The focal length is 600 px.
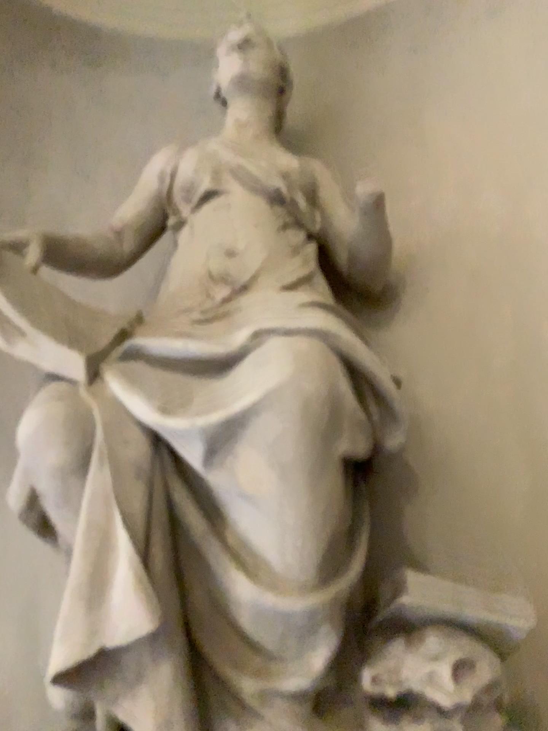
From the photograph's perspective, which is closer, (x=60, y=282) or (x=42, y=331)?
(x=42, y=331)

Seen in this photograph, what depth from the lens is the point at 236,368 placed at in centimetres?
151

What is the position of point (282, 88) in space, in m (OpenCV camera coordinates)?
(0.04, -1.30, 2.85)

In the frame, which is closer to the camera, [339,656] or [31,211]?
[339,656]

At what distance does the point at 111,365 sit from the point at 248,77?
1658mm

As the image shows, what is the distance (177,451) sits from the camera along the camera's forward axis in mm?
1427

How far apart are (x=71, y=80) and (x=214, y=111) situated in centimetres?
79

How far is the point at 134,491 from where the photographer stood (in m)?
1.45

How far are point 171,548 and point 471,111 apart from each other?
2.40 m

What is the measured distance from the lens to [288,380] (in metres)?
1.35

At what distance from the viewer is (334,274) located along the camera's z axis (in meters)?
2.73

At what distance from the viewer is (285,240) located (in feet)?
7.53

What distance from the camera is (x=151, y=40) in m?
3.56

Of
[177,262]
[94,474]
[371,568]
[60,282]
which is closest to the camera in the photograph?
[94,474]

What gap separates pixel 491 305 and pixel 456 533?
92 centimetres

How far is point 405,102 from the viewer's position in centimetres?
305

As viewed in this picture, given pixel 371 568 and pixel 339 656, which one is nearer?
pixel 339 656

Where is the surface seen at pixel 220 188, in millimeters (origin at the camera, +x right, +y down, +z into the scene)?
(-216, -682, 2344)

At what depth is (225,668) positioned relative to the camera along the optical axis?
149 centimetres

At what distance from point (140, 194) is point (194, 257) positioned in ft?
1.57

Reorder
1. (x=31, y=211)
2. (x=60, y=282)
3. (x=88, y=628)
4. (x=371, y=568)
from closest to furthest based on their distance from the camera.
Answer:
(x=88, y=628) → (x=371, y=568) → (x=60, y=282) → (x=31, y=211)

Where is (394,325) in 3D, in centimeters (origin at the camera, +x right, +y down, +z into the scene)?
(53, -17, 268)

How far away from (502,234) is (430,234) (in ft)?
1.06
